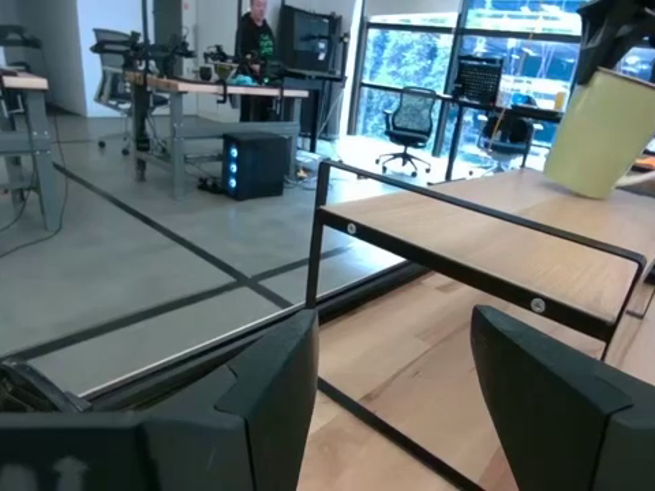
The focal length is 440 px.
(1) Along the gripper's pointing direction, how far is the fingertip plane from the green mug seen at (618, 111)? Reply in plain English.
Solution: In the gripper's forward direction, the gap from the tips to the green mug seen at (618, 111) measures 0.344 m.
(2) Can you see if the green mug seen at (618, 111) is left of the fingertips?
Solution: No
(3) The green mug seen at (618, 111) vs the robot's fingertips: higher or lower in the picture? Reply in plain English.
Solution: In the picture, the green mug seen at (618, 111) appears higher than the robot's fingertips.
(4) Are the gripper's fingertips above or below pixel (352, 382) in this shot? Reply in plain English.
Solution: The gripper's fingertips appear above pixel (352, 382) in the shot.
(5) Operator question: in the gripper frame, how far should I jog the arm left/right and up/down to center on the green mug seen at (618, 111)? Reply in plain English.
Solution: The sideways and vertical offset from the gripper's axis to the green mug seen at (618, 111) is 0.243 m right and 0.037 m up.
